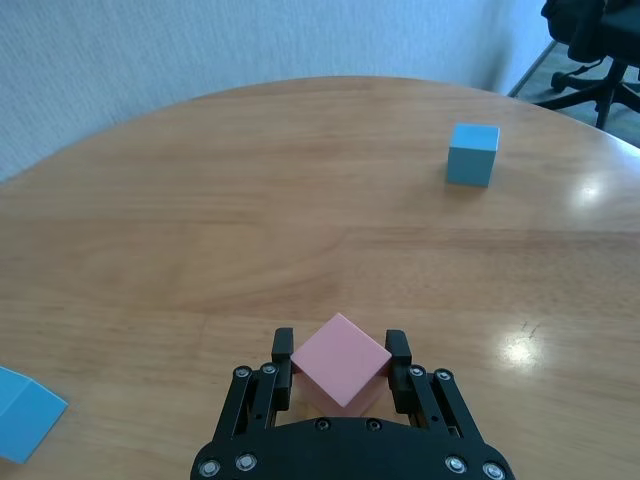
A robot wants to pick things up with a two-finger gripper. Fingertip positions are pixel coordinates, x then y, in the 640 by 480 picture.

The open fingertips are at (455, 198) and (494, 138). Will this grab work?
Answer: Yes

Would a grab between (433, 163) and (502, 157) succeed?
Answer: Yes

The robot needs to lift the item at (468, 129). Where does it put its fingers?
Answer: [[433, 160], [509, 168]]

